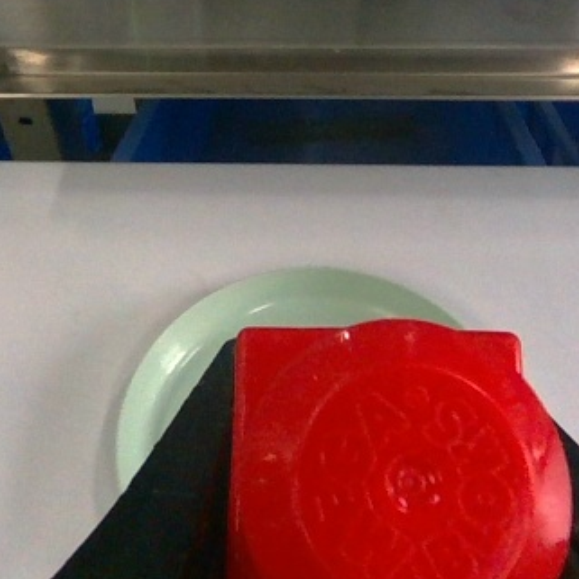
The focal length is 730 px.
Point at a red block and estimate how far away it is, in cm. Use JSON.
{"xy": [394, 480], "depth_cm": 6.3}
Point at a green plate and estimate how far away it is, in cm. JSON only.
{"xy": [177, 379], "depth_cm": 36.9}
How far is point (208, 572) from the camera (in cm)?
6.9
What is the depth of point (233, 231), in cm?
45.5
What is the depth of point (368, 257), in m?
0.438
